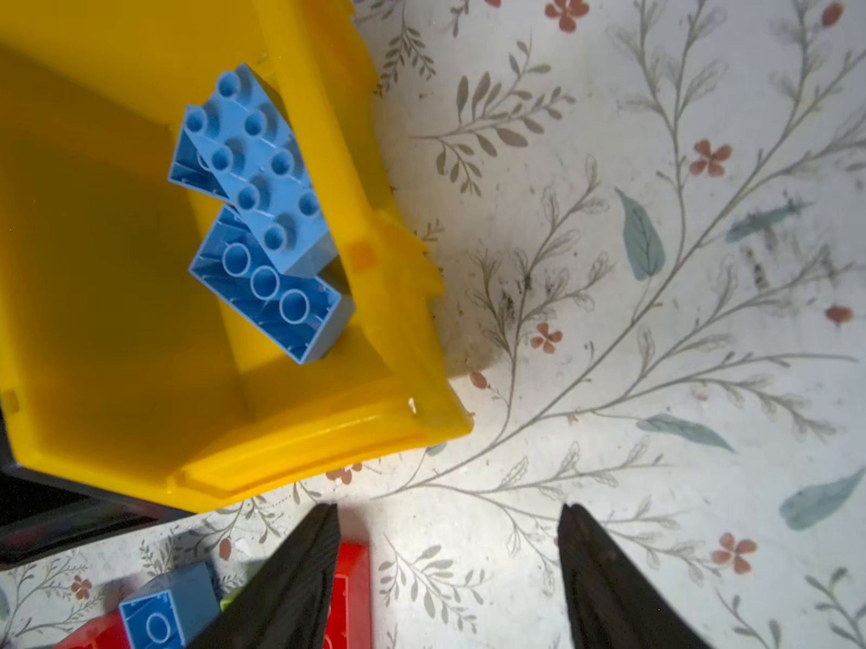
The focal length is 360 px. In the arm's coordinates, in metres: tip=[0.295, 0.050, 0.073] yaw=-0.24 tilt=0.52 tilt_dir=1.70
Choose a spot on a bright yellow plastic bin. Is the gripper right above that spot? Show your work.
Bright yellow plastic bin: pixel (89, 280)
Spot straight below the gripper: (484, 447)
Gap right in the picture ≈ -0.133 m
Gap up in the picture ≈ 0.063 m
Picture right, in the arm's axes = (cos(yaw), sin(yaw)) = (cos(-0.24), sin(-0.24)) = (0.971, -0.238)
Picture up, in the arm's axes = (-sin(yaw), cos(yaw)) = (0.238, 0.971)
Move = gap right · picture right + gap up · picture up = -0.133 · (0.971, -0.238) + 0.063 · (0.238, 0.971) = (-0.114, 0.093) m
New position = tip + move = (0.295, 0.050) + (-0.114, 0.093) = (0.181, 0.143) m
Length of the move = √((-0.114)² + 0.093²) = 0.147 m
Lined up (within 0.02 m)? 0.147 ≥ 0.02, so no
